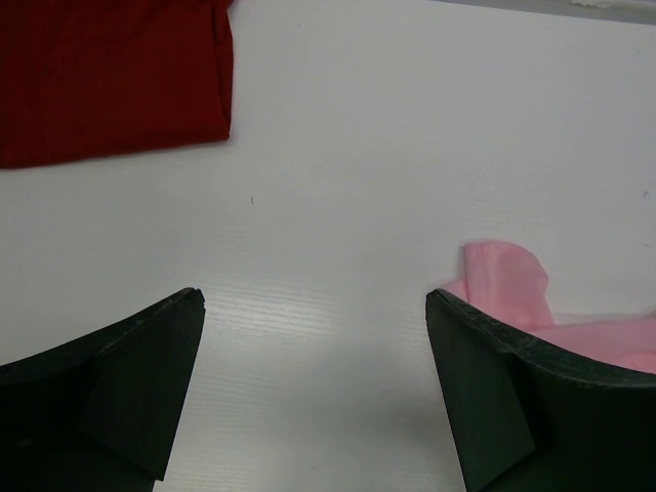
distance from camera to the spot at pixel [541, 138] in centimeters?
38.3cm.
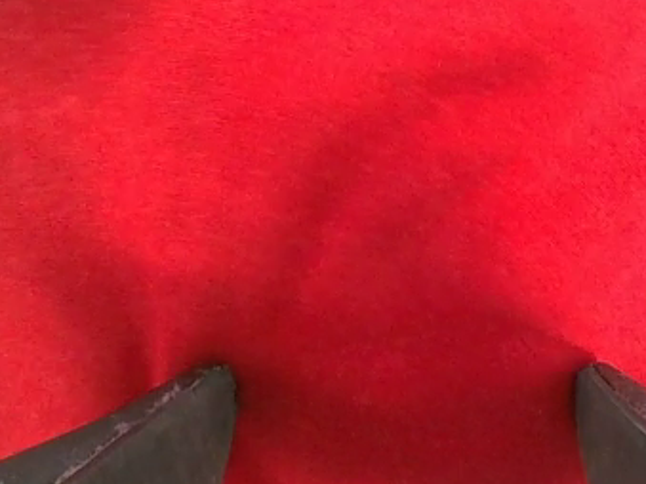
distance from camera to the spot at pixel [427, 258] in centimeters?
13.6cm.
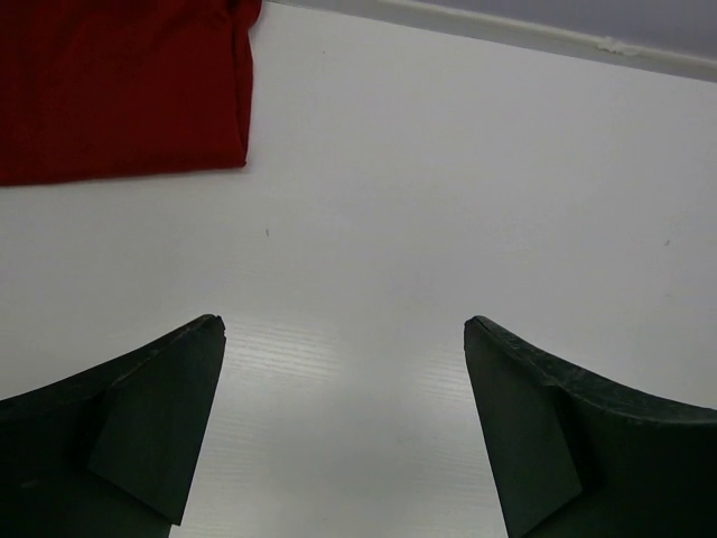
distance from camera to the spot at pixel [508, 266] in centimeters?
38.3cm.
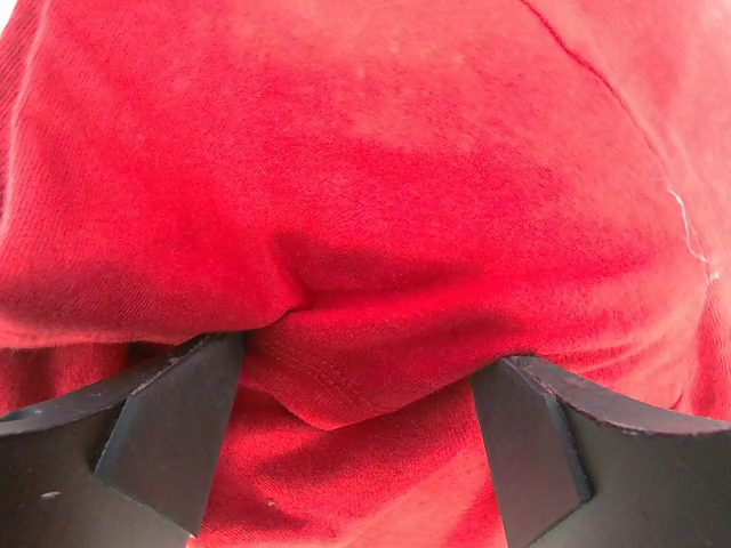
distance from camera to the spot at pixel [83, 215] in centimeters?
10.7cm.
